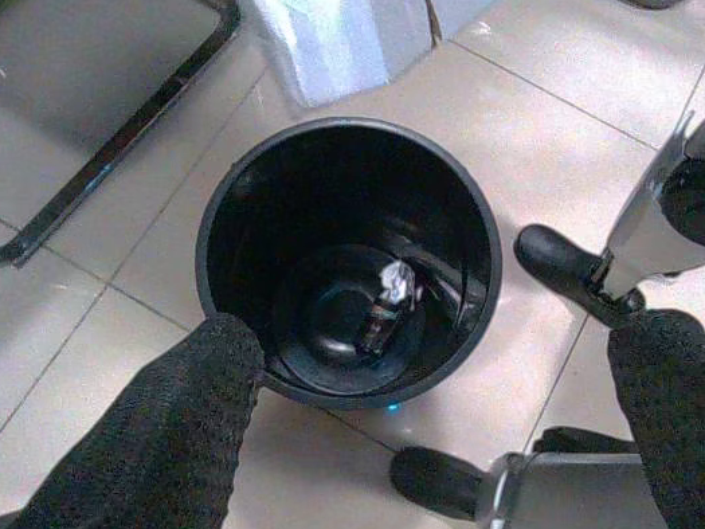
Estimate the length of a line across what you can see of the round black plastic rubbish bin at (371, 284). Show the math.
True size ~ 26.0 cm
Endpoints: (257, 147), (446, 374)
Apparent size = sqrt((446 - 257)**2 + (374 - 147)**2) = 295 px
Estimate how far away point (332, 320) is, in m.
0.70
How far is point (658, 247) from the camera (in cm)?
49.9
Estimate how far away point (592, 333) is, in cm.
73.2
